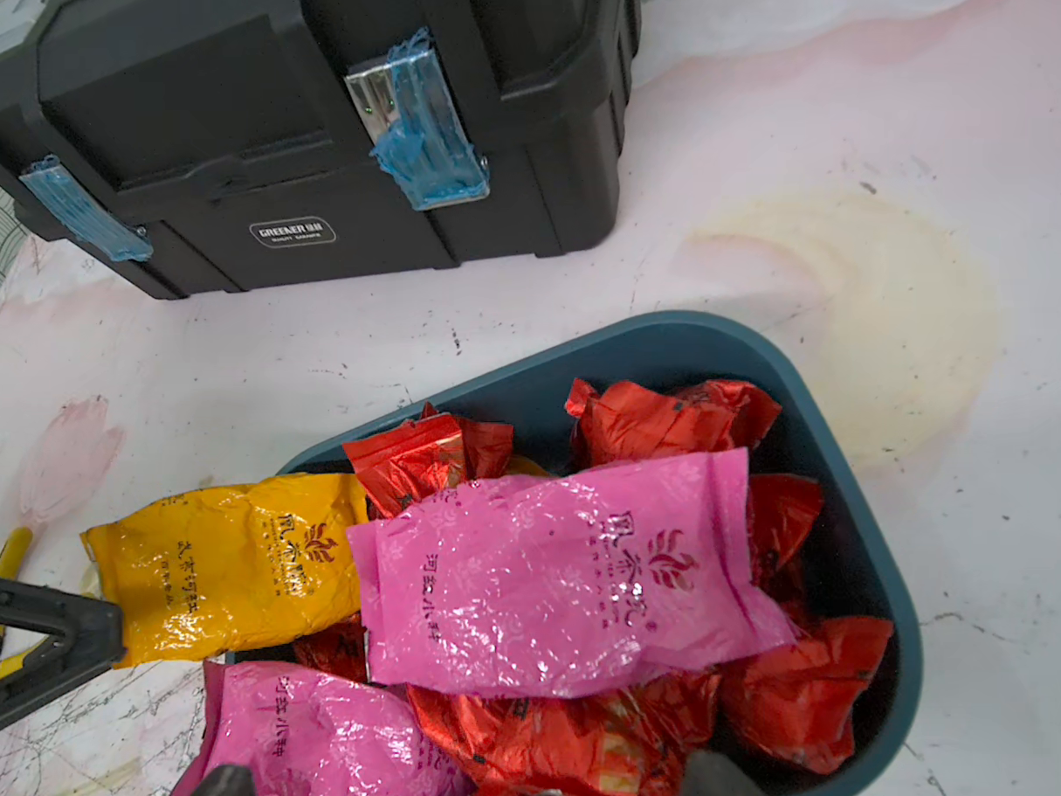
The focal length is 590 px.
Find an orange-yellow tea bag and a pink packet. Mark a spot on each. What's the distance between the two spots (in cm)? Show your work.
Orange-yellow tea bag: pixel (228, 567), depth ≈ 23.9 cm
Pink packet: pixel (571, 585), depth ≈ 17.3 cm
Offset across the image ≈ 12.8 cm
Depth offset = 23.9 − 17.3 = 6.6 cm
Straight-line distance = √(offset across the image² + depth offset²) = √(12.8² + 6.6²) = 14.4 cm
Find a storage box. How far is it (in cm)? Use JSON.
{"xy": [671, 349], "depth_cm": 23.9}
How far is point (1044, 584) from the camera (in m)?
0.206
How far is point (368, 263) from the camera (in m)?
0.392
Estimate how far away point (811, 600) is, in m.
0.217
